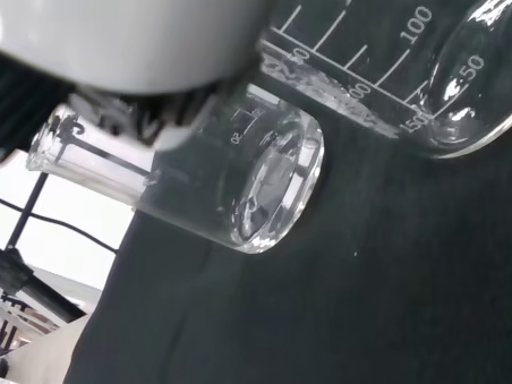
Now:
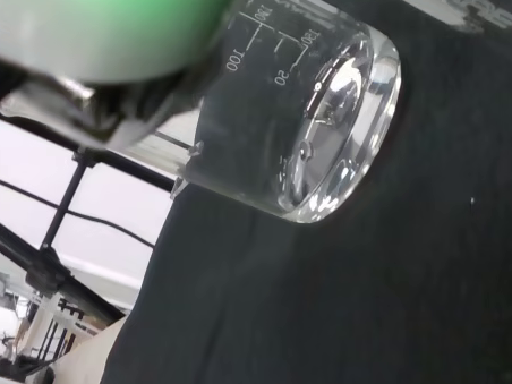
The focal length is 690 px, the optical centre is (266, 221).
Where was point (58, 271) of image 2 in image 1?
[22, 270]
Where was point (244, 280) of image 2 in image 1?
[201, 292]
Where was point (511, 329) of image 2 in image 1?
[373, 340]
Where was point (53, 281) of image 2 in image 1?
[17, 280]
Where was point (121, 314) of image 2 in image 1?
[82, 312]
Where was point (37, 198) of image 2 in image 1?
[2, 201]
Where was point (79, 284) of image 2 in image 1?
[42, 284]
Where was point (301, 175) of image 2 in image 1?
[250, 217]
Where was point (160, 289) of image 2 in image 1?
[123, 292]
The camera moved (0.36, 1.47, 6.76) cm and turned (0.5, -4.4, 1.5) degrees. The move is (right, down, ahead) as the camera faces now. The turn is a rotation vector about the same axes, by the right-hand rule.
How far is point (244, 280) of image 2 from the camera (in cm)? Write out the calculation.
Same point in image 1: (201, 292)
Lens distortion: small
With the camera's turn undone = (201, 292) rotated by (-0.5, 4.4, -1.5) degrees = (256, 299)
Disparity in y = 299 − 280 = 19 px
Pixels from centre = 299 − 221 = 78 px
Depth = (focal length × move down − pixels from centre × move ahead) / disparity = (690 × 1.47 − 78 × 6.76) / 19 = (1014.3 − 527.28) / 19 = 487.02 / 19 = 25.6 cm
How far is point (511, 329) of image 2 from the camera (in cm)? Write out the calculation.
Same point in image 1: (373, 340)
Lens distortion: small
With the camera's turn undone = (373, 340) rotated by (-0.5, 4.4, -1.5) degrees = (431, 344)
Disparity in x = 431 − 511 = -80 px
Pixels from centre = 431 − 266 = 165 px
Depth = (focal length × move right − pixels from centre × move ahead) / disparity = (690 × 0.36 − 165 × 6.76) / (-80) = (248.4 − 1115.4) / (-80) = -867 / (-80) = 10.8 cm
